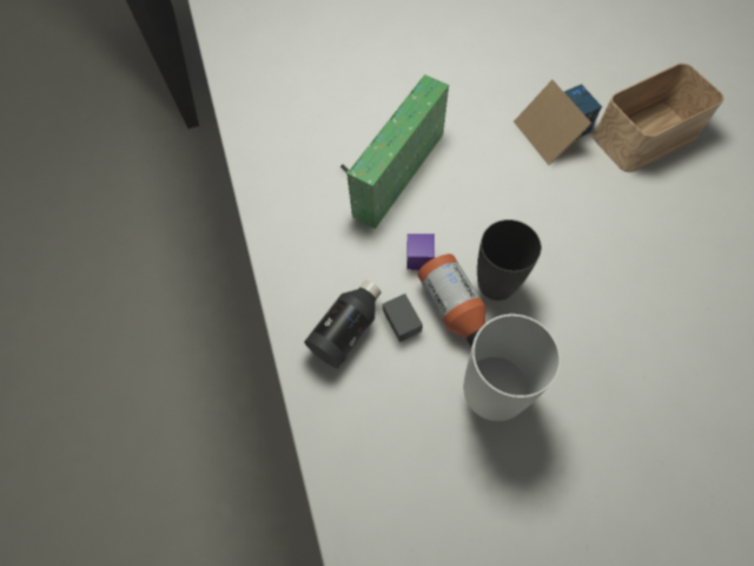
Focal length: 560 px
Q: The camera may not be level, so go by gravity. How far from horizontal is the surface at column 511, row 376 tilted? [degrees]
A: 0°
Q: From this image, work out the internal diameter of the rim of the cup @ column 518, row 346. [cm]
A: 9.2 centimetres
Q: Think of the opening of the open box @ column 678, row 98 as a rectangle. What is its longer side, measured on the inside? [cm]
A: 14.8 centimetres
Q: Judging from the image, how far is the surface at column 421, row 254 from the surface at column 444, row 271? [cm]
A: 5.2 centimetres
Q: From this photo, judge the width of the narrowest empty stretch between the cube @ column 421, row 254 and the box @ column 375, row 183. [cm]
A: 5.6 centimetres
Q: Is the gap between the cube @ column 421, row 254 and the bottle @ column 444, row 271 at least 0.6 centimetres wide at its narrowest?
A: yep
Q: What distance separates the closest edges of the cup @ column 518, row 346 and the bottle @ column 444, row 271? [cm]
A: 1.2 centimetres
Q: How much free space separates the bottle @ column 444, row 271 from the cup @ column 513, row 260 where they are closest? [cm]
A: 1.2 centimetres
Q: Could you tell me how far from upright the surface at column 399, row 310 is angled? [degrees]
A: 90°
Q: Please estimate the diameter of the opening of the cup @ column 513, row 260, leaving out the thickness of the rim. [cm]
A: 7.4 centimetres
